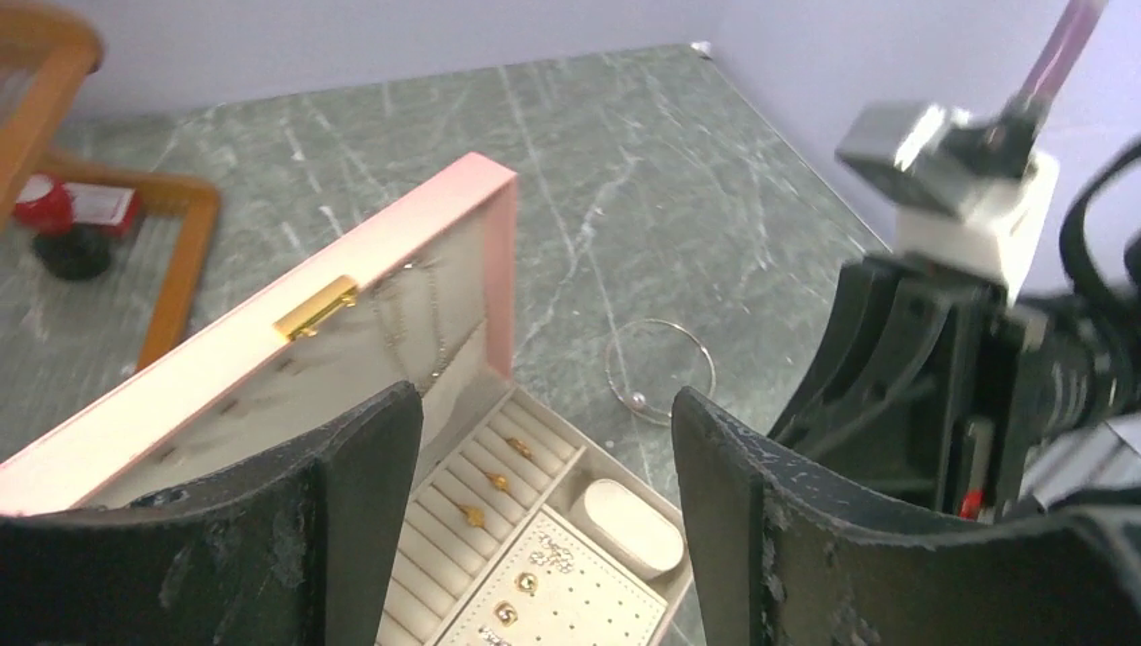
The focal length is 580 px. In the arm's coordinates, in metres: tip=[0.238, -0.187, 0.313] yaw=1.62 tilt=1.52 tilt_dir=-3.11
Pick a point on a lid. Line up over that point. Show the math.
Lid: at (390, 310)
Going straight down, the gripper lands at: (451, 586)
Error right in the picture ≈ -0.053 m
Error up in the picture ≈ 0.094 m
Picture right, in the arm's axes = (cos(yaw), sin(yaw)) = (cos(1.62), sin(1.62)) = (-0.049, 0.999)
Picture up, in the arm's axes = (-sin(yaw), cos(yaw)) = (-0.999, -0.049)
Move = error right × picture right + error up × picture up = -0.053 × (-0.049, 0.999) + 0.094 × (-0.999, -0.049) = (-0.091, -0.058) m
Goal = tip + move = (0.238, -0.187) + (-0.091, -0.058) = (0.147, -0.245) m
Distance to move = √((-0.091)² + (-0.058)²) = 0.108 m
Lined up before the move (within 0.02 m)? 0.108 ≥ 0.02, so no
